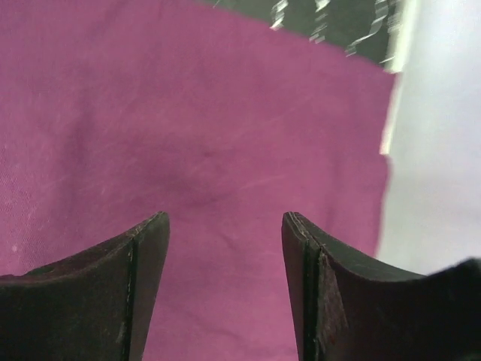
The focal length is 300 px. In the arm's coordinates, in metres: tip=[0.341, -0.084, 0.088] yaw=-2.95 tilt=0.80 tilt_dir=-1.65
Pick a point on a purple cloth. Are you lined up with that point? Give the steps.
Purple cloth: pixel (199, 114)
Spot straight below the gripper: (200, 194)
Gap right in the picture ≈ 0.000 m
Gap up in the picture ≈ 0.057 m
Picture right, in the arm's axes = (cos(yaw), sin(yaw)) = (cos(-2.95), sin(-2.95)) = (-0.982, -0.190)
Picture up, in the arm's axes = (-sin(yaw), cos(yaw)) = (0.190, -0.982)
Move = gap right × picture right + gap up × picture up = 0.000 × (-0.982, -0.190) + 0.057 × (0.190, -0.982) = (0.011, -0.056) m
Goal = tip + move = (0.341, -0.084) + (0.011, -0.056) = (0.352, -0.140) m
Length of the move = √(0.011² + (-0.056)²) = 0.057 m
Lined up (within 0.02 m)? 0.057 ≥ 0.02, so no
